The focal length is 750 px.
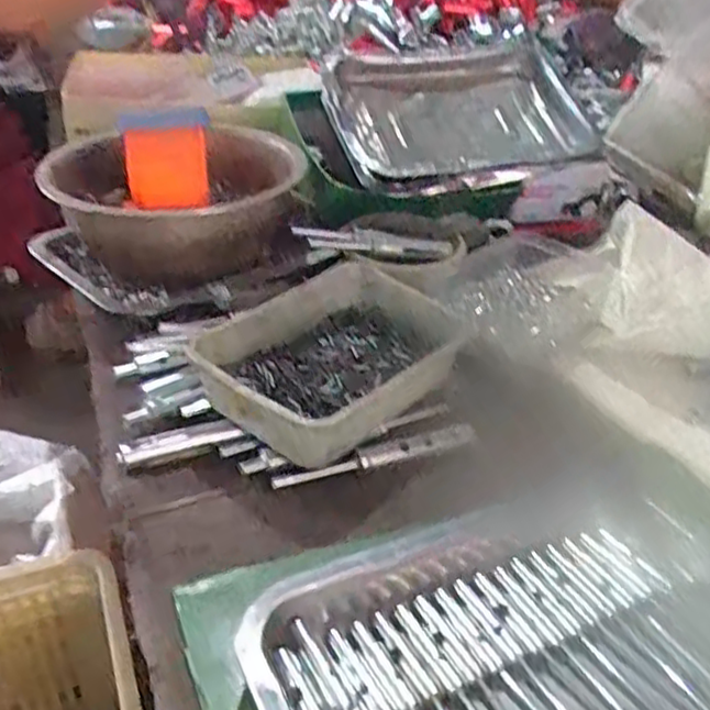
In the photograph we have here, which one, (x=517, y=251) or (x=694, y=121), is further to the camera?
(x=694, y=121)

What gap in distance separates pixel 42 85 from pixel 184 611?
5.056 feet

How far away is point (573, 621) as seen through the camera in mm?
387

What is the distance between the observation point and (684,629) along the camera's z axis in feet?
1.262

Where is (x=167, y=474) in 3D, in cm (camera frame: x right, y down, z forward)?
(-12.0, 7.6, 47.8)

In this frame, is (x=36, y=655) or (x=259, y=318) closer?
(x=259, y=318)

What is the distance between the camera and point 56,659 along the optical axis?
84.9 centimetres

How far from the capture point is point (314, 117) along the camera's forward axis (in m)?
0.828

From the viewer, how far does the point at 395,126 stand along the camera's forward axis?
0.767 meters

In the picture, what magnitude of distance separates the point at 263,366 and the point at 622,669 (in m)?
0.297

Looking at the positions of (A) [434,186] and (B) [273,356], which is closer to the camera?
(B) [273,356]

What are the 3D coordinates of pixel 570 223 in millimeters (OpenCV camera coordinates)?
(241, -146, 832)

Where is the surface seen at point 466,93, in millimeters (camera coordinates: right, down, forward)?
(118, -277, 792)

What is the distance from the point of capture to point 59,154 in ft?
2.314

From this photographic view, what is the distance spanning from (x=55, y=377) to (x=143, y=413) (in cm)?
117.4

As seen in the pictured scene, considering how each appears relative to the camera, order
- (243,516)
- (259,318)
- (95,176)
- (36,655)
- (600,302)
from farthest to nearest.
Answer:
(36,655) > (95,176) > (600,302) > (259,318) > (243,516)

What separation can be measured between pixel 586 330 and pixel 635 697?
1.123 ft

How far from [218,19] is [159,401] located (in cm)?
111.8

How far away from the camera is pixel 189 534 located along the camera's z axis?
0.440 metres

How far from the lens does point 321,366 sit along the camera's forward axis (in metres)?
0.559

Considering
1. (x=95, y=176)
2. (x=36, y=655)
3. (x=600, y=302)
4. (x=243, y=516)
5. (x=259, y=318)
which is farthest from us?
(x=36, y=655)

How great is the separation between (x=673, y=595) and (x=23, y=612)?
663mm

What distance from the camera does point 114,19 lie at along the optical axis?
4.838 feet
